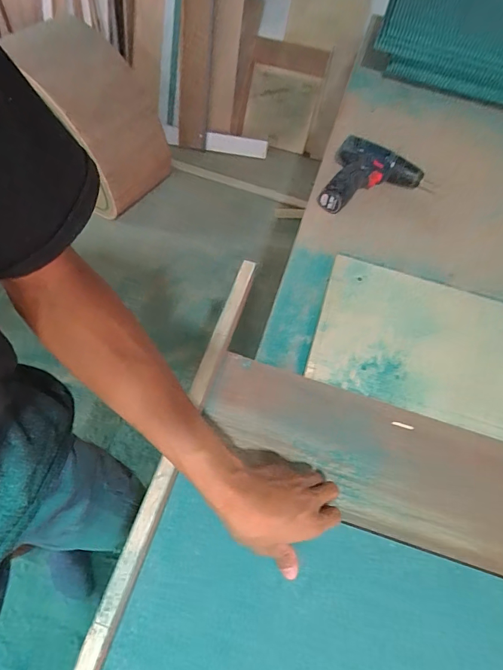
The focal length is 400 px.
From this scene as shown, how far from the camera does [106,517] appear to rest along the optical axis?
600 millimetres

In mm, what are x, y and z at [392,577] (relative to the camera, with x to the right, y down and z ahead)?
(147, 254, 416)

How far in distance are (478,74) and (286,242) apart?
971 millimetres

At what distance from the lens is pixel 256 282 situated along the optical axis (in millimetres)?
1515

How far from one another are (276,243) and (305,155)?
0.528m

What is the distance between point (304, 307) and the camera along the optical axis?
0.620 meters

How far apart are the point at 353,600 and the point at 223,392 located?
0.877 feet

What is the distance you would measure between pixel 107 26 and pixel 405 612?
269.5 cm

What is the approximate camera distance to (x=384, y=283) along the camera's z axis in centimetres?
65.2

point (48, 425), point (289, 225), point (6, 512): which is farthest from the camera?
point (289, 225)

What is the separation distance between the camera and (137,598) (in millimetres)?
392

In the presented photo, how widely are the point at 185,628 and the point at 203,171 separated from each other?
1.905 metres

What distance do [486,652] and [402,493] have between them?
159mm

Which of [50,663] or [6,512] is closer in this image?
[6,512]

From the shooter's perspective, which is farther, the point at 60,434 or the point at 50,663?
the point at 50,663

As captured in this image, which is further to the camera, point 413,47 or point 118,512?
point 413,47

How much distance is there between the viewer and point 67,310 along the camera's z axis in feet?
1.057

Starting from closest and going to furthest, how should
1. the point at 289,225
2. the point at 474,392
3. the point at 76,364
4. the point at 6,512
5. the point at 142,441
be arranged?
the point at 76,364, the point at 6,512, the point at 474,392, the point at 142,441, the point at 289,225

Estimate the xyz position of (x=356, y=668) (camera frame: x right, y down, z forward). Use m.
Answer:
(0.099, 0.315, 0.374)

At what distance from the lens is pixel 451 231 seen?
2.346ft

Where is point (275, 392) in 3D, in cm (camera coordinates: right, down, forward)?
(3.2, 7.6, 53.1)

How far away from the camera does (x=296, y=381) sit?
547mm

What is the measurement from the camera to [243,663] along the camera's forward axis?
0.372 metres
